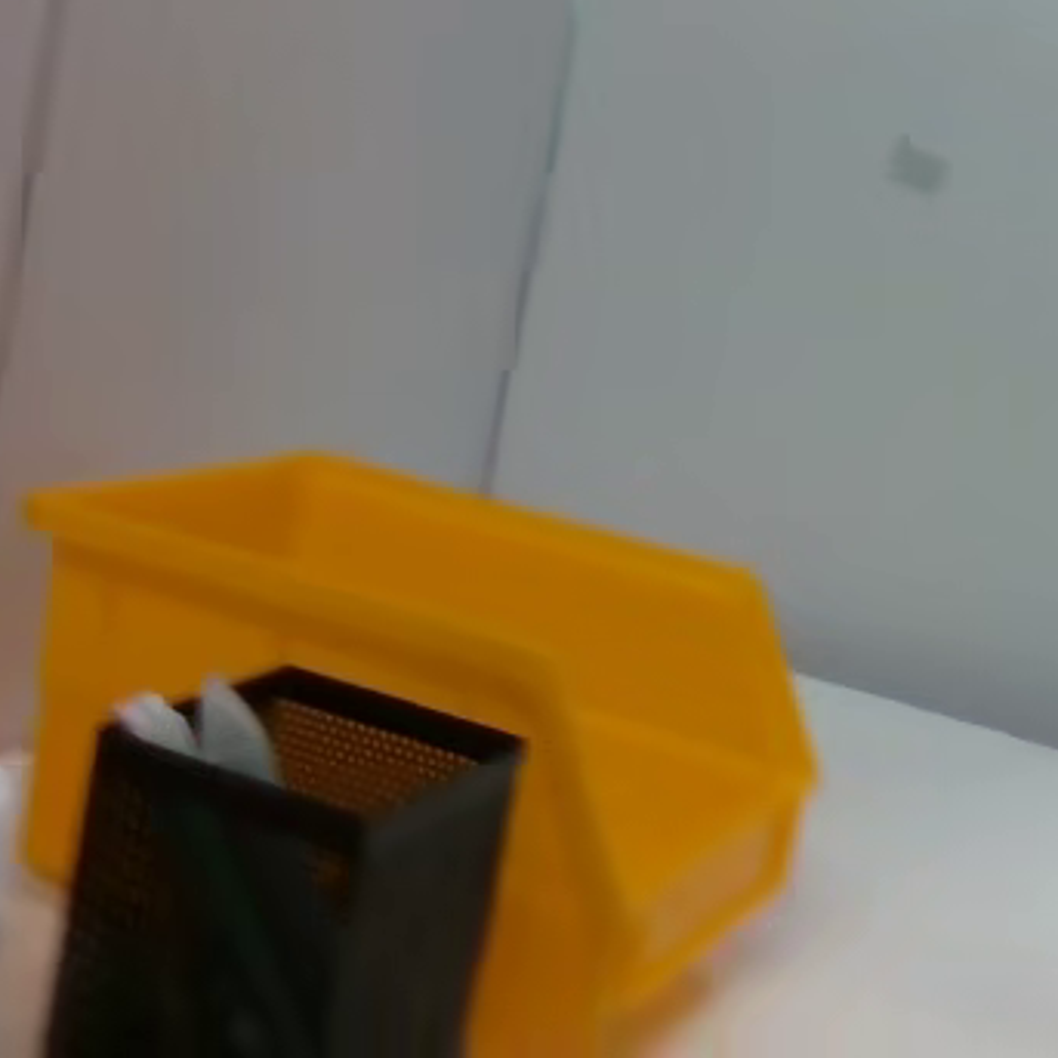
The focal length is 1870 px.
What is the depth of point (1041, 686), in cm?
97.1
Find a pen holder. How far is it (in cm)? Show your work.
Position in the image: (300, 920)
Endpoints: (82, 849), (489, 919)
Span in the image = sqrt((489 - 82)^2 + (919 - 849)^2) = 413 px
True span: about 9.6 cm
Depth = focal length * true span / span in the image = 1870 * 9.6 / 413 = 43.5 cm
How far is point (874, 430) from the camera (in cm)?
97.5
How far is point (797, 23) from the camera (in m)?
0.965
